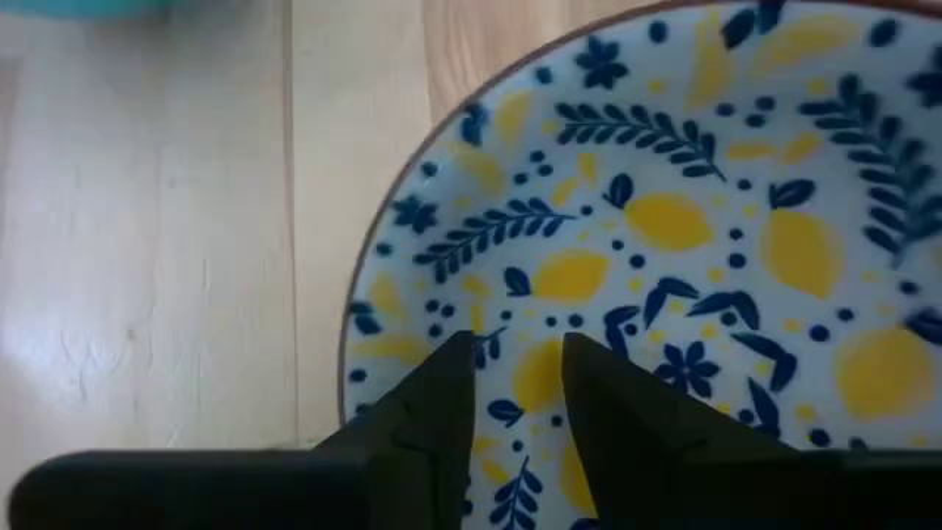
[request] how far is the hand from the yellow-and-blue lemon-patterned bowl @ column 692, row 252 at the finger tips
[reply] 1.9 inches
